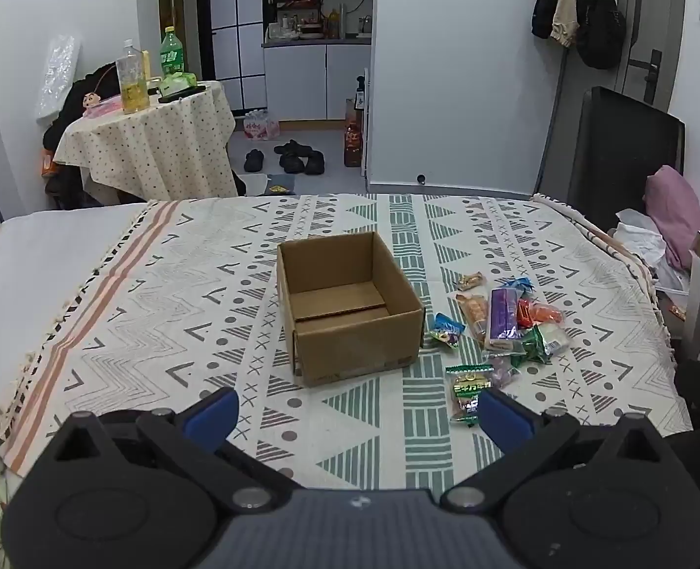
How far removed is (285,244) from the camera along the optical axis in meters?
0.54

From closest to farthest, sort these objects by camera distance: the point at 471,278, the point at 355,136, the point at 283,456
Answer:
the point at 283,456, the point at 471,278, the point at 355,136

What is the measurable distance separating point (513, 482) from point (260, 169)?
2308mm

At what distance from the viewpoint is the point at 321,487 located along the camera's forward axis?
0.35m

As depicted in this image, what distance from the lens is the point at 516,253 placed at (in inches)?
27.09

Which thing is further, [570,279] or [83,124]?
[83,124]

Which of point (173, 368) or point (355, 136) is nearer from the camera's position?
point (173, 368)

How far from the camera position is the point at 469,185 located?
1818 mm

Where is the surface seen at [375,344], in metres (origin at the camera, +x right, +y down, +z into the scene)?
(0.030, 0.069, 0.422)

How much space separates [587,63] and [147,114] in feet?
5.14

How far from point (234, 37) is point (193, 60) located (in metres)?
0.44

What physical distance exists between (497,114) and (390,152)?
0.58m

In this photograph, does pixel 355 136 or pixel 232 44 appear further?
pixel 232 44

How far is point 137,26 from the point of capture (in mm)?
1213

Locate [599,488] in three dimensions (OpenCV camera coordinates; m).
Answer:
(0.048, 0.039, 0.051)

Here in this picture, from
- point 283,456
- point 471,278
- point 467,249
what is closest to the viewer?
point 283,456

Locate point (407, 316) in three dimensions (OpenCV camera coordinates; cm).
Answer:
(6.5, 3.6, 41.0)

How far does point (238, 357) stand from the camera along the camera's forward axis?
487mm

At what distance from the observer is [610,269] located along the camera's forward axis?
59.1 cm

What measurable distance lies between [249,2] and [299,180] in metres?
2.04

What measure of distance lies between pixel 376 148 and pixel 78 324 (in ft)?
5.05

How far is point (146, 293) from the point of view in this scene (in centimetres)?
60.2

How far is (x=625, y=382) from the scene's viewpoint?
427 millimetres
